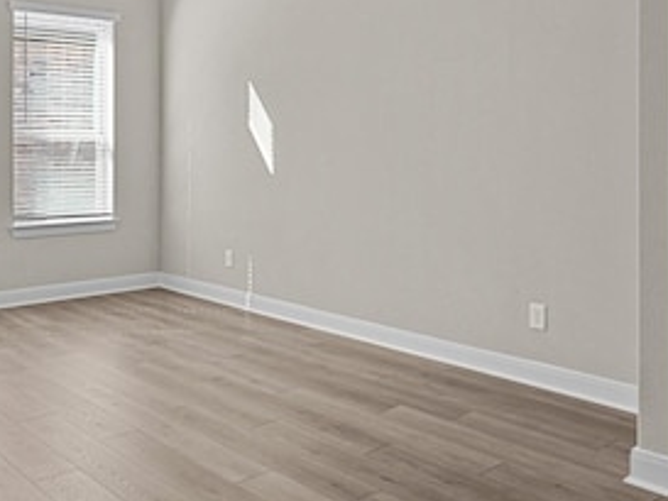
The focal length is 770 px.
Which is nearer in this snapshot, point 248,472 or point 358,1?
point 248,472

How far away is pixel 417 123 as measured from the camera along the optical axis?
478 cm

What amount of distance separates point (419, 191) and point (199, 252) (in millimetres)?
2502

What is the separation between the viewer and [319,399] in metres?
4.08

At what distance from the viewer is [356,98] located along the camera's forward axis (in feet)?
16.9

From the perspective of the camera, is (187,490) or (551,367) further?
(551,367)

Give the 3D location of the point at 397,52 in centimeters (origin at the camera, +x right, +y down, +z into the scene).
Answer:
(40, -126, 483)

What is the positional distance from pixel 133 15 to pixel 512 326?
14.1 feet

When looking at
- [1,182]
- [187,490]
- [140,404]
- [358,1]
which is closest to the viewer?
[187,490]

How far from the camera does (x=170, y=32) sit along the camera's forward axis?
6694 mm

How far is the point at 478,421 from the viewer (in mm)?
3806

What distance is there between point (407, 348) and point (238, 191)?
6.54 feet

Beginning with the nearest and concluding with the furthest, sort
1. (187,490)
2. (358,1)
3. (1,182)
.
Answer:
(187,490) → (358,1) → (1,182)

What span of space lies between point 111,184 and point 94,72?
1.00 m

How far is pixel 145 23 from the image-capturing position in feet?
22.0

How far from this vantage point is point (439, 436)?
11.8 ft

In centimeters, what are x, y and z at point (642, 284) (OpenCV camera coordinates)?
(116, 12, 309)

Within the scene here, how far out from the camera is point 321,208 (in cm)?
549

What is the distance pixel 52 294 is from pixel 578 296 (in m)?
4.19

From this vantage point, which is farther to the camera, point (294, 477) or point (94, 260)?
point (94, 260)

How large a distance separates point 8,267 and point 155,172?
1.60 meters

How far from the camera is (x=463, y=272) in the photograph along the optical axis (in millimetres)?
4657

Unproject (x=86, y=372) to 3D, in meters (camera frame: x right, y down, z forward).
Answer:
(-1.42, 0.69, 4.42)
